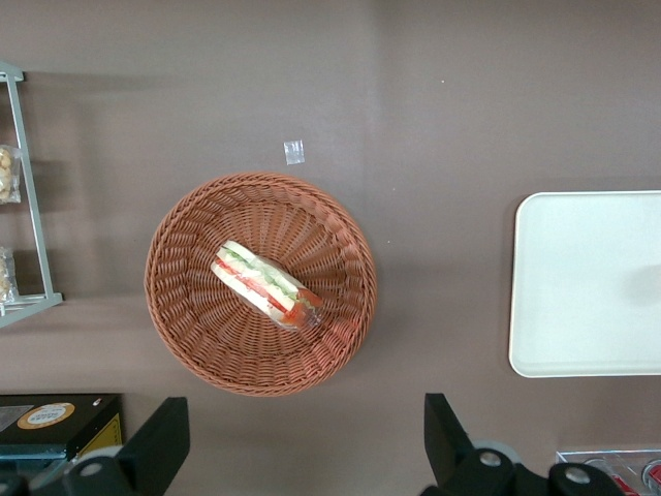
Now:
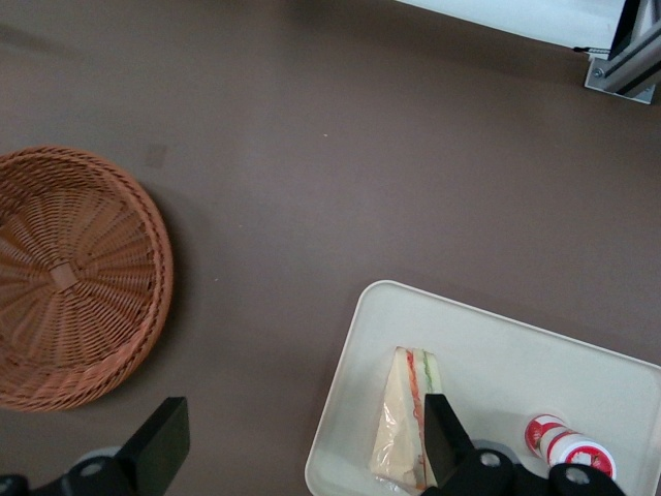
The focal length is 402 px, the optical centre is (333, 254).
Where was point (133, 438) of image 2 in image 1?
on the gripper
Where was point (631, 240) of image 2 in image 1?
out of view
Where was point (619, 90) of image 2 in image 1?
out of view
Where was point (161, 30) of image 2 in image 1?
[251, 27]
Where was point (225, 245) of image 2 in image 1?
[386, 210]
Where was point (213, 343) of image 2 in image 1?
[404, 293]
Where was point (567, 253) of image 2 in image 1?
out of view
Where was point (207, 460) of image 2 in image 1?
[428, 380]
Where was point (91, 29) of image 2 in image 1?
[183, 49]
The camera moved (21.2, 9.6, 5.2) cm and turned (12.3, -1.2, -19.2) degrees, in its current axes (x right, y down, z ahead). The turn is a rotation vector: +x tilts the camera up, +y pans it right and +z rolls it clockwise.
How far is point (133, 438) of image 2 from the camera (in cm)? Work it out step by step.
In image 1: it moves with the camera, so can't triangulate
Depth ≈ 11.4 cm
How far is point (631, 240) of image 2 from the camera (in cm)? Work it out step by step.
In image 1: out of view, so can't triangulate
Depth ≈ 47.3 cm
